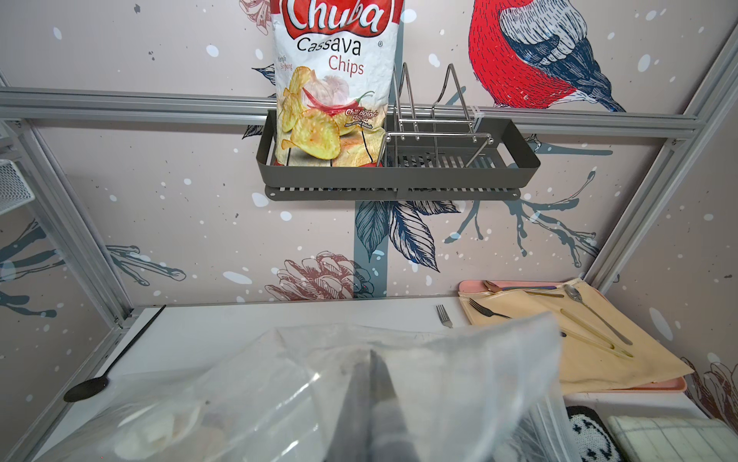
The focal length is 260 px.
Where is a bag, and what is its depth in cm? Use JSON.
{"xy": [334, 37], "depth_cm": 29.5}
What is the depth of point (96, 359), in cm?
50.6
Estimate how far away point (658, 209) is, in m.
0.57
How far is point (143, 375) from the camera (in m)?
0.48
